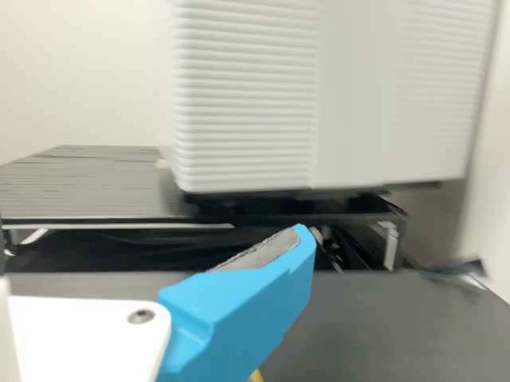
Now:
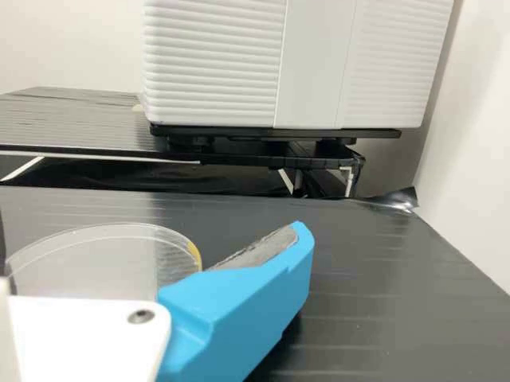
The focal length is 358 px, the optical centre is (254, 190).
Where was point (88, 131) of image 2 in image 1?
[114, 196]
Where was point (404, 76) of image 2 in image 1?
[446, 126]
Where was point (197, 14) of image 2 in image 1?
[227, 80]
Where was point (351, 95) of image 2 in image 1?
[390, 149]
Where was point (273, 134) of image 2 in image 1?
[308, 192]
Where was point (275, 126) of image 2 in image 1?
[312, 186]
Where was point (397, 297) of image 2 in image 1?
out of view
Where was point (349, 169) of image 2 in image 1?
[391, 224]
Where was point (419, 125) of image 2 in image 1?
[464, 176]
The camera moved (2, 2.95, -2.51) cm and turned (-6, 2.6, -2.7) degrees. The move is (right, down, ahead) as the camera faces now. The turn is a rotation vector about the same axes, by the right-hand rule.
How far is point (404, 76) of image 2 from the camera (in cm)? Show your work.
In image 1: (446, 126)
Lens distortion: small
Without the rotation = (446, 126) rotated by (6, -2.6, 2.7) degrees = (433, 97)
Parallax in x = 433 - 404 = 29 px
Pixels from centre = 433 - 254 = 179 px
Depth = (focal length * move right - pixels from centre * move ahead) / parallax = (358 * 2 - 179 * (-2.51)) / 29 = (716 - (-449.29)) / 29 = 1165.29 / 29 = 40.2 cm
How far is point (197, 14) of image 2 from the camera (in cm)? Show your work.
In image 1: (227, 80)
Lens distortion: small
Without the rotation = (227, 80) rotated by (6, -2.6, 2.7) degrees = (216, 35)
Parallax in y = 35 - 14 = 21 px
Pixels from centre = 35 - 190 = -155 px
Depth = (focal length * move down - pixels from centre * move ahead) / parallax = (358 * 2.95 - (-155) * (-2.51)) / 21 = (1056.1 - 389.05) / 21 = 667.05 / 21 = 31.8 cm
